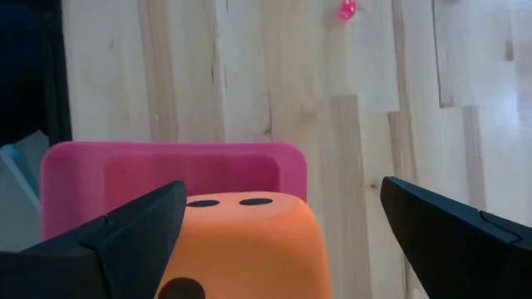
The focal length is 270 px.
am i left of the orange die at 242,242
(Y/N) N
